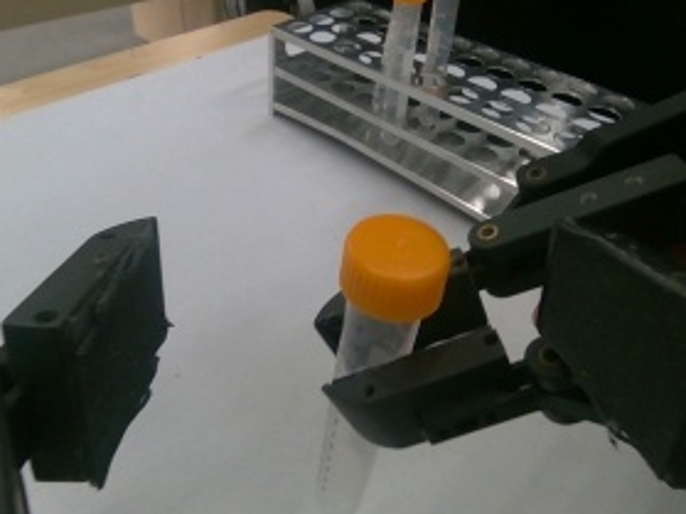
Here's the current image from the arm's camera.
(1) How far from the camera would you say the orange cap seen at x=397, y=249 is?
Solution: Around 0.103 m.
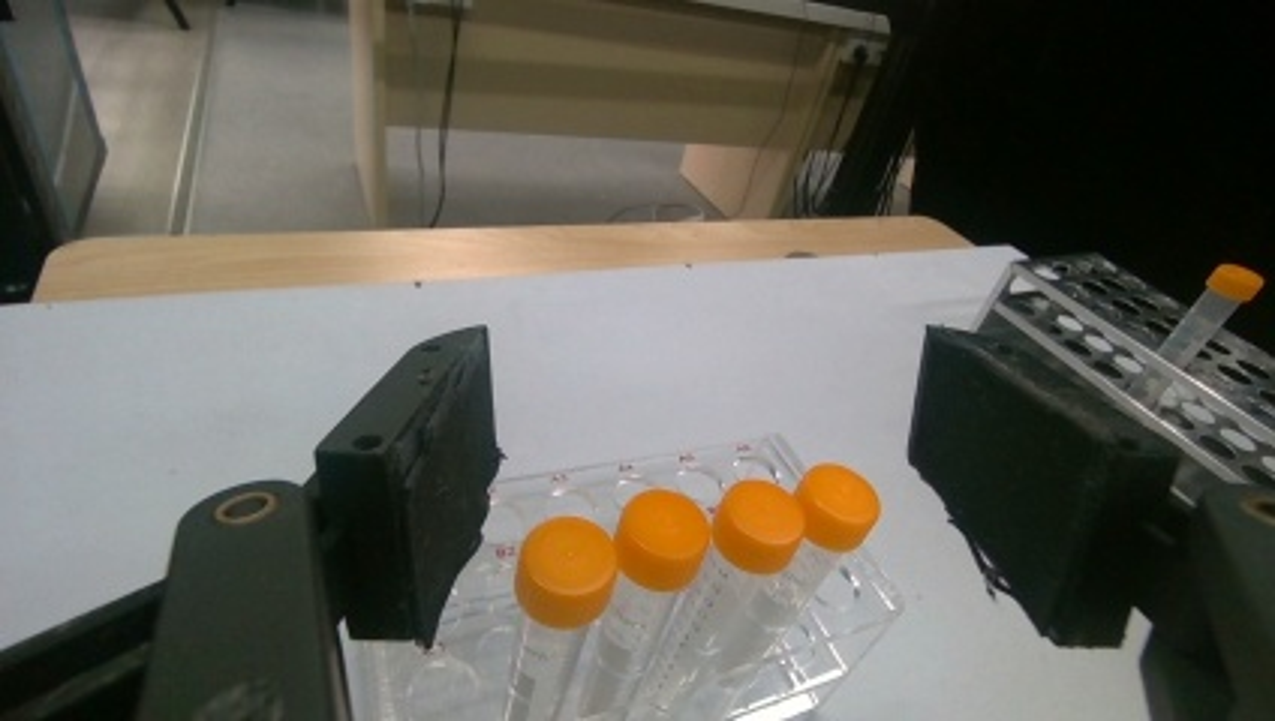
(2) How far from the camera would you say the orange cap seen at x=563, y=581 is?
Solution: Around 0.130 m.
